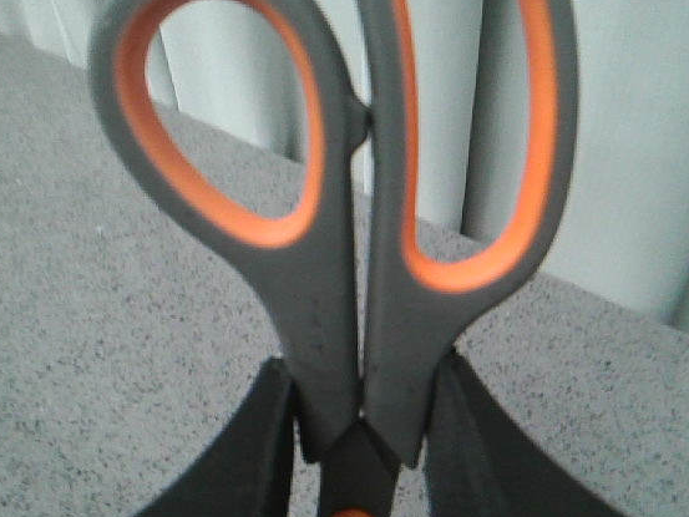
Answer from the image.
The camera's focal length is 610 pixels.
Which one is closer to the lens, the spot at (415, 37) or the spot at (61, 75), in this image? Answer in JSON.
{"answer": "spot at (415, 37)"}
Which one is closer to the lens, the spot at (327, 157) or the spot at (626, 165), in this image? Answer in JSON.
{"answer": "spot at (327, 157)"}
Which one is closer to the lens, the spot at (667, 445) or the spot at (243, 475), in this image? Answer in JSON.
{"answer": "spot at (243, 475)"}
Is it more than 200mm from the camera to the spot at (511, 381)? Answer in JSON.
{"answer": true}
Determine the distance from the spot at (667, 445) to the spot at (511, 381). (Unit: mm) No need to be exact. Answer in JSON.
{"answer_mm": 76}
